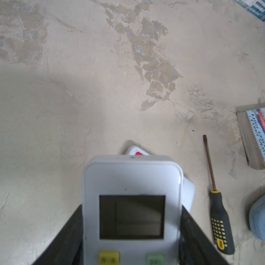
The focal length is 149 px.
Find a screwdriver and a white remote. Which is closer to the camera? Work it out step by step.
Screwdriver: pixel (219, 220), depth ≈ 25.6 cm
White remote: pixel (131, 181), depth ≈ 7.8 cm
Depths: 7.8 < 25.6
Closer: white remote
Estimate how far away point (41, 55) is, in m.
0.184
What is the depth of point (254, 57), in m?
0.455
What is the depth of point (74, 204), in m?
0.176
